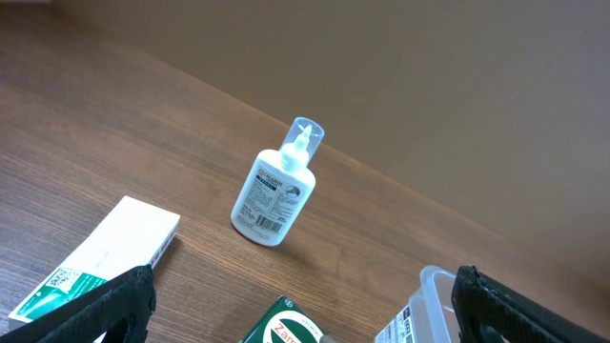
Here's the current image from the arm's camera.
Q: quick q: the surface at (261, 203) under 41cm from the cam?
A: Yes
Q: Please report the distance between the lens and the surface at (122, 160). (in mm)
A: 340mm
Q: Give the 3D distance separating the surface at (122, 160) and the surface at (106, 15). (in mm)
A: 409mm
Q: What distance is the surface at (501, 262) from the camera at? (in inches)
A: 22.3in
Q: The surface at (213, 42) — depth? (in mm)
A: 571mm
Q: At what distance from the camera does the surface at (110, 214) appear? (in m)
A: 0.252m
